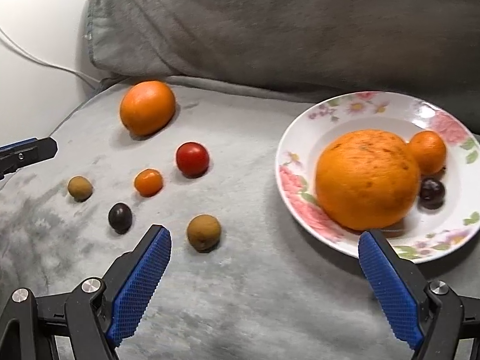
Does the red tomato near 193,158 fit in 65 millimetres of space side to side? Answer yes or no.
Yes.
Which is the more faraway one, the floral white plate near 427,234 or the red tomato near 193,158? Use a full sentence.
Comparing the floral white plate near 427,234 with the red tomato near 193,158, the object at greater depth is the red tomato.
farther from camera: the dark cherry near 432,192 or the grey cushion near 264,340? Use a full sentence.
Of the two, the dark cherry near 432,192 and the grey cushion near 264,340, the farther is the dark cherry.
